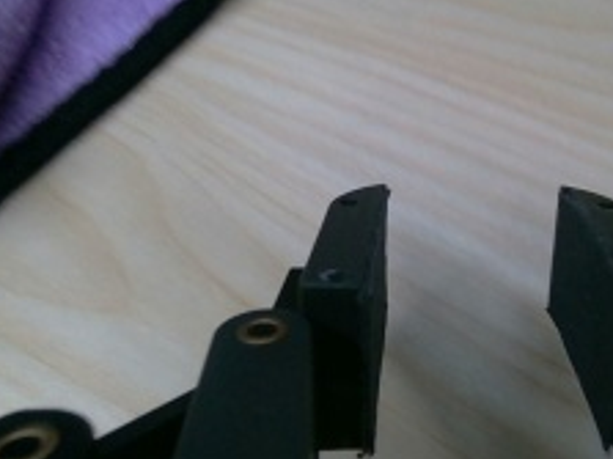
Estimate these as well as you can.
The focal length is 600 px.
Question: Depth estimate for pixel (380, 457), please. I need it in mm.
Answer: 107 millimeters

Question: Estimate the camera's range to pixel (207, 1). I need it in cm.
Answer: 16 centimeters

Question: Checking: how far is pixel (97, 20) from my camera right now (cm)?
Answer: 16 centimeters

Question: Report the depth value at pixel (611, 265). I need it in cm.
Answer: 7 centimeters

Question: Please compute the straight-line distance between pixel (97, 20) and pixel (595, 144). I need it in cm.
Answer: 13 centimeters

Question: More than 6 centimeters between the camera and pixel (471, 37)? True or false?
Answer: true

